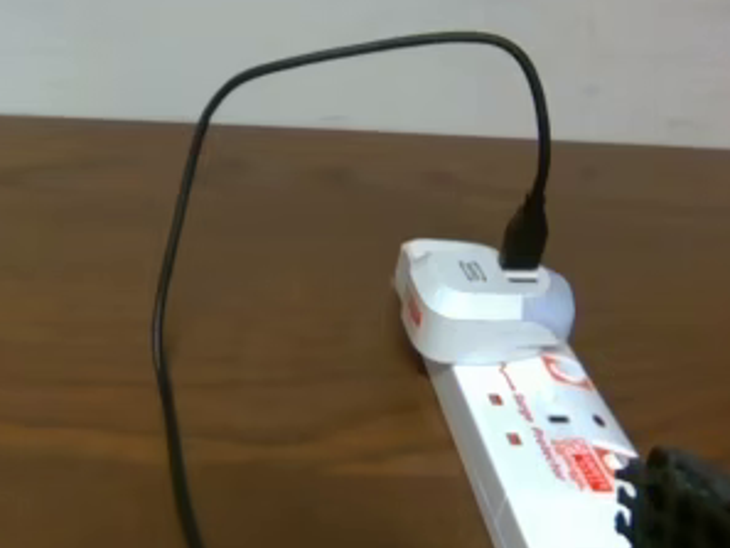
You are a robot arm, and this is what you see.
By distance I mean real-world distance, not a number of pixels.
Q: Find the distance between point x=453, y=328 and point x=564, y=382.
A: Approximately 52 millimetres
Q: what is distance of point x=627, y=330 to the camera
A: Approximately 451 millimetres
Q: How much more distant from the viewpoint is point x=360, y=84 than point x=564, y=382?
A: Approximately 254 millimetres
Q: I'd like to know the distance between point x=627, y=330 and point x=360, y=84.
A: Approximately 278 millimetres
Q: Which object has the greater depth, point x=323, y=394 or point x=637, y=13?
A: Point x=637, y=13
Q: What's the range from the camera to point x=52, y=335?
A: Approximately 374 millimetres
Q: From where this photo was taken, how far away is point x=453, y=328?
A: Approximately 354 millimetres
